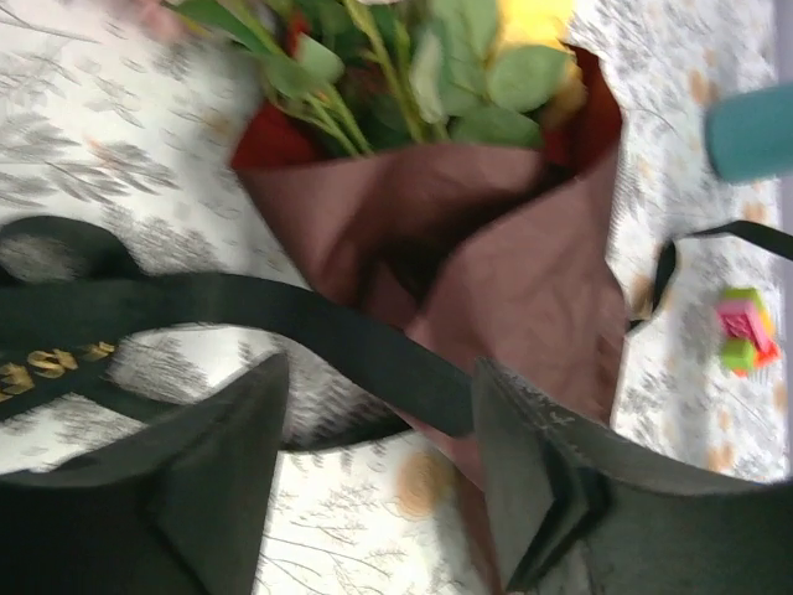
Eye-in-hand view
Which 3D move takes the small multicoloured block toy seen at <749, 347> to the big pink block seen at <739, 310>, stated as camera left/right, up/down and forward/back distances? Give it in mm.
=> 15 millimetres left, 40 millimetres up, 6 millimetres back
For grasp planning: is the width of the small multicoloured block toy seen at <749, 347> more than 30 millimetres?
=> yes
